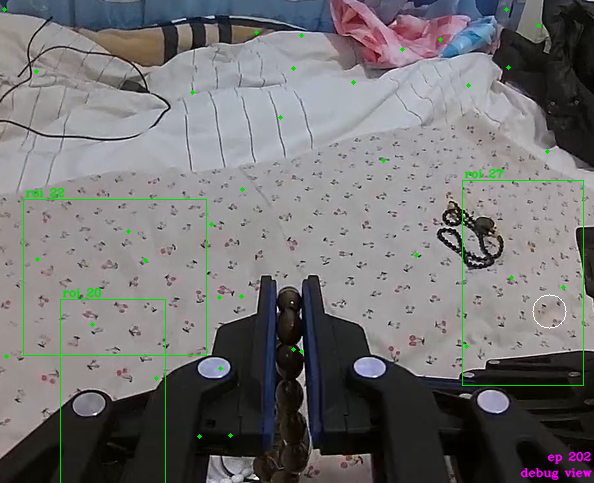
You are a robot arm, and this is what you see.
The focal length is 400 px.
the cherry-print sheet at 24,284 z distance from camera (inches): 15.1
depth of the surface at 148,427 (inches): 2.5
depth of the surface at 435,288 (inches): 17.8
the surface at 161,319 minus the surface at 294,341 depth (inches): 11.3
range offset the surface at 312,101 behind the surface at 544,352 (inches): 14.4
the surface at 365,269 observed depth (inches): 18.8
